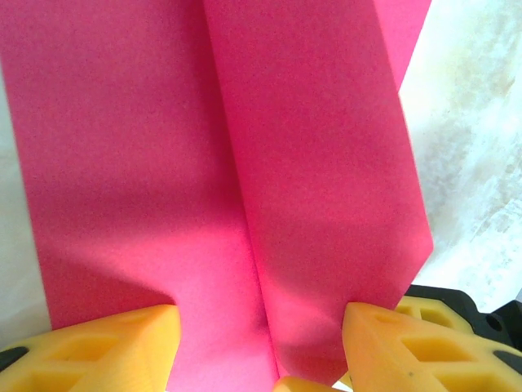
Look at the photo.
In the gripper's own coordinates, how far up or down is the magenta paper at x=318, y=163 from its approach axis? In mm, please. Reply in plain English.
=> Shift 45 millimeters up to line up.
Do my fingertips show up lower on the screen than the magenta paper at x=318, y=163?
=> Yes.
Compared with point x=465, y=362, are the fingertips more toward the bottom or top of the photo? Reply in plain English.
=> The fingertips are closer to the top edge than point x=465, y=362.
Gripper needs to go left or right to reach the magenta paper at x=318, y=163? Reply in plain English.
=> Easy: right.
